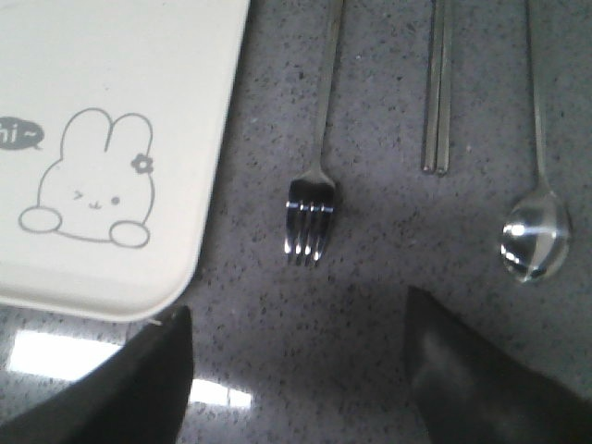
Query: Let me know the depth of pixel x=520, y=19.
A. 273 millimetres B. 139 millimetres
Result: A
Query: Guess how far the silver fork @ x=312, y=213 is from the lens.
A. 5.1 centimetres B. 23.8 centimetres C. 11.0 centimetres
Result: B
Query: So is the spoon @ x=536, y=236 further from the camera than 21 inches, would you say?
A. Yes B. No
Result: B
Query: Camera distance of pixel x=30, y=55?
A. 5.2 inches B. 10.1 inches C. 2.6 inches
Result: B
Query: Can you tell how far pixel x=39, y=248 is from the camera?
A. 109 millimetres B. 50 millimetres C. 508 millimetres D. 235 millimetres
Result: D
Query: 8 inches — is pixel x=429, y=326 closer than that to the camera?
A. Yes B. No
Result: A
